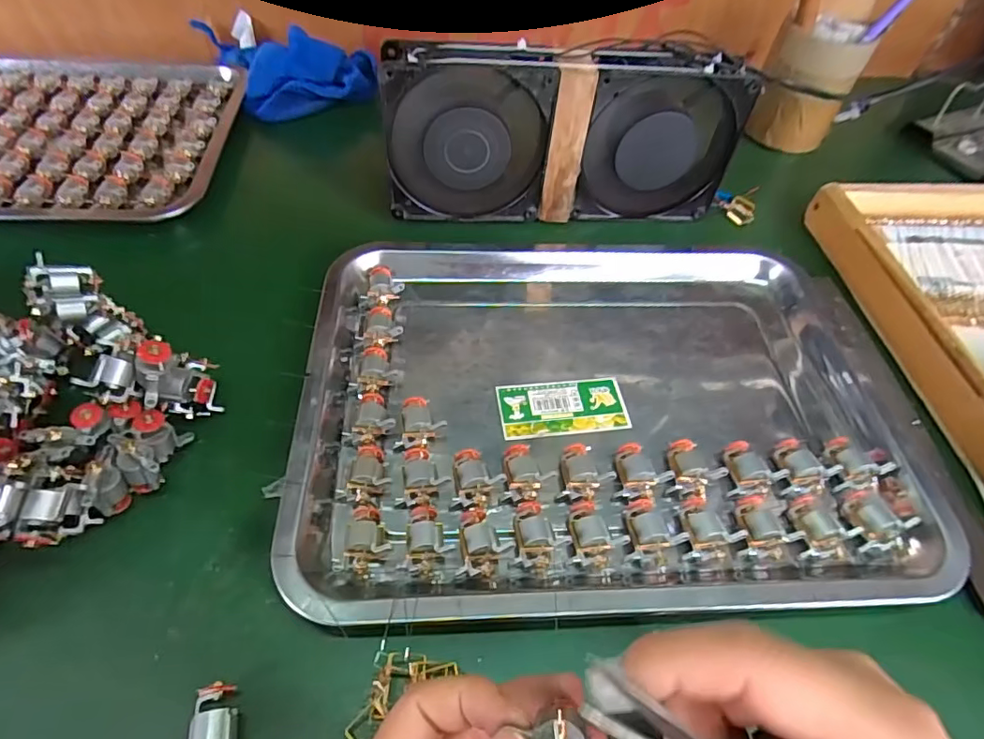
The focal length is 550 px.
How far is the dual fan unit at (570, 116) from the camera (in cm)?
41.7
